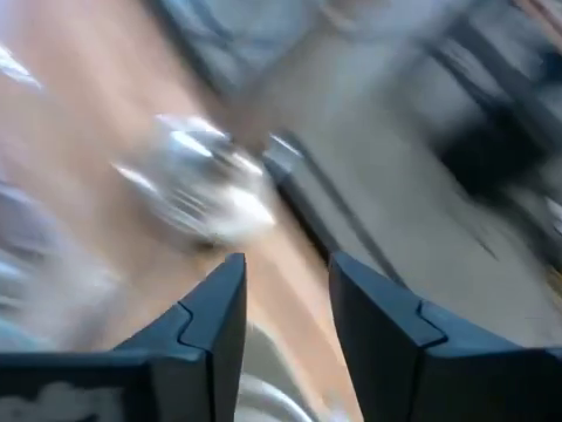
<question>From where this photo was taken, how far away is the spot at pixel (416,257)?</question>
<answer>In camera coordinates, the spot at pixel (416,257) has a depth of 2.04 m.</answer>
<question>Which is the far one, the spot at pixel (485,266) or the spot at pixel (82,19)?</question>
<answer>Between the spot at pixel (485,266) and the spot at pixel (82,19), the object deeper in the scene is the spot at pixel (485,266).</answer>
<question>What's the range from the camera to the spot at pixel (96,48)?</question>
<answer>The spot at pixel (96,48) sits 0.39 m from the camera.</answer>
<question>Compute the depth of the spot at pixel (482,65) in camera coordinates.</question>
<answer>The depth of the spot at pixel (482,65) is 2.70 m.</answer>
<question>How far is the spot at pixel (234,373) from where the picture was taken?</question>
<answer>The picture puts the spot at pixel (234,373) at a depth of 0.08 m.</answer>
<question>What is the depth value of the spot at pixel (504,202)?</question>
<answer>In camera coordinates, the spot at pixel (504,202) has a depth of 2.79 m.</answer>
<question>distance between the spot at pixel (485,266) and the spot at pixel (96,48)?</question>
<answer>The Euclidean distance from the spot at pixel (485,266) to the spot at pixel (96,48) measures 2.46 m.</answer>
